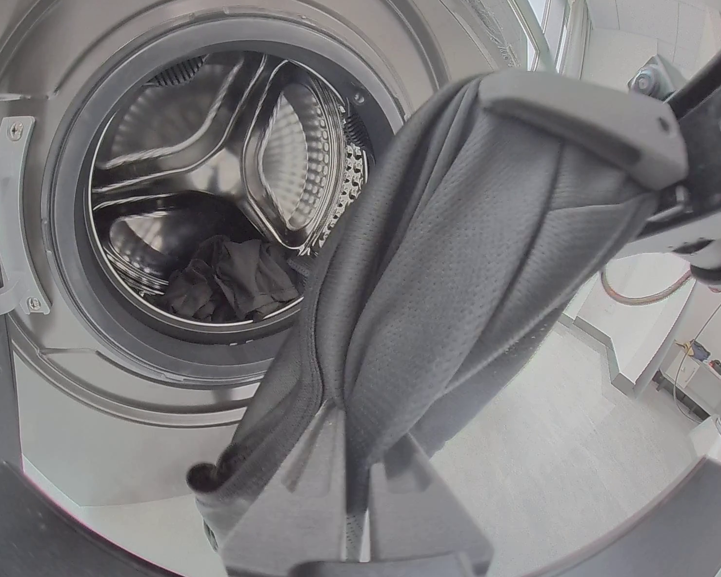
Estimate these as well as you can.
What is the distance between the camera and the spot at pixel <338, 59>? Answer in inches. about 5.4 in
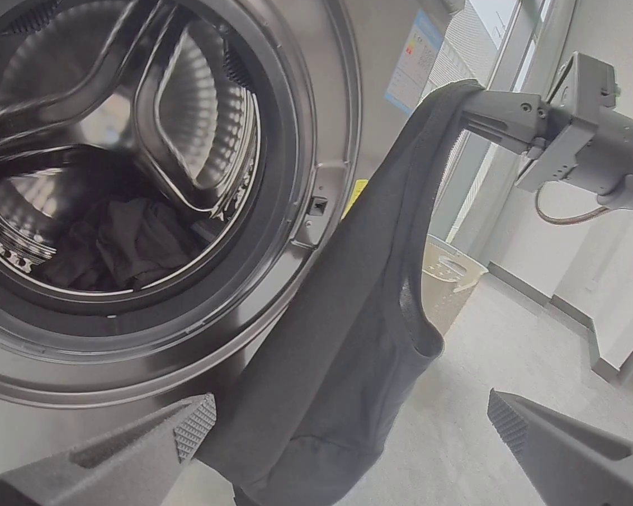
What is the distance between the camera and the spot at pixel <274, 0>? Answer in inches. about 7.0 in
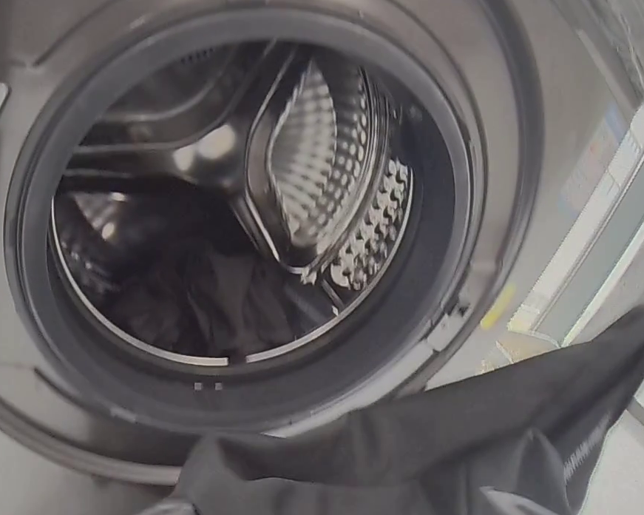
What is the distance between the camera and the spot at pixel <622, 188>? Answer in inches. about 62.2 in
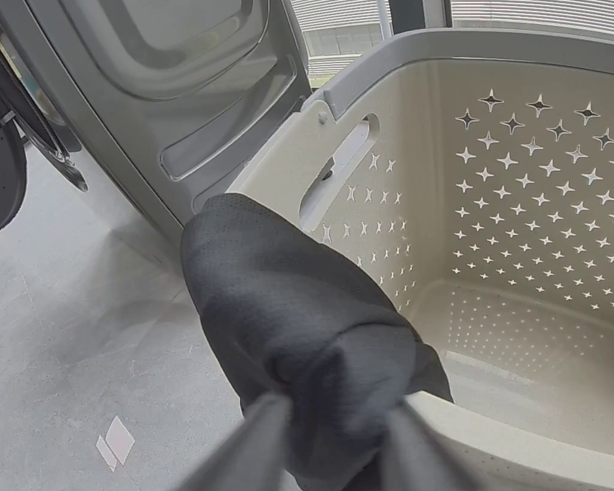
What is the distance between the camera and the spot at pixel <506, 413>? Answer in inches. about 12.3 in
